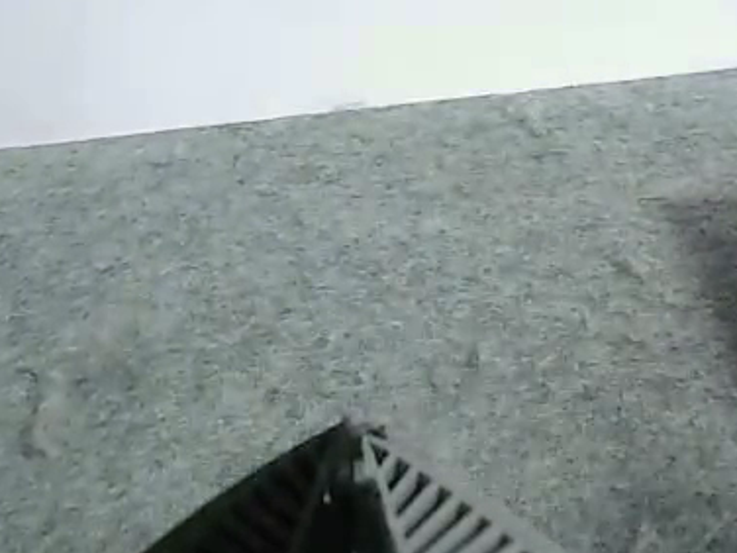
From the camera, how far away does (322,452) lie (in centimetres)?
12.3

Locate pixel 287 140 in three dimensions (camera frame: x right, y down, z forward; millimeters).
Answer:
(-39, -66, 435)

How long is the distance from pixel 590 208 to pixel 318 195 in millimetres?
118

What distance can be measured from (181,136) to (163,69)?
0.032 metres

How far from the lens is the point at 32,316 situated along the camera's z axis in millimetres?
337

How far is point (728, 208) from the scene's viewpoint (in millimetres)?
360

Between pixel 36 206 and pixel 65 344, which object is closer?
pixel 65 344

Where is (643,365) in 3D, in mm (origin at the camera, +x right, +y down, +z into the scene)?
(91, 30, 289)

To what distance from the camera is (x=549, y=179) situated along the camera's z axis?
1.274 feet

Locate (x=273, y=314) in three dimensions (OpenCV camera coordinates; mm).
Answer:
(-35, 14, 326)

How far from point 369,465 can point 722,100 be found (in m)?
0.379

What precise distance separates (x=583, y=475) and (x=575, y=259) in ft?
0.356

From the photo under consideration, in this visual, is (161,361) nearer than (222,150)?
Yes

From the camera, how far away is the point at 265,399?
0.952 feet

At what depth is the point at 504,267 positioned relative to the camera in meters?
0.339

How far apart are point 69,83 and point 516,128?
0.217 meters

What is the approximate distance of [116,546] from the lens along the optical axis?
9.71 inches

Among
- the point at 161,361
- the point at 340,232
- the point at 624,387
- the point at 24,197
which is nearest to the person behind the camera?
the point at 624,387

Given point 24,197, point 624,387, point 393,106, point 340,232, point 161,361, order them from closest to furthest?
point 624,387
point 161,361
point 340,232
point 24,197
point 393,106

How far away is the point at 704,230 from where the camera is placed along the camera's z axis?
348 mm

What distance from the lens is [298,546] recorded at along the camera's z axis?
103 mm

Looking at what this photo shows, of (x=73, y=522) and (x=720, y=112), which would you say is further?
(x=720, y=112)
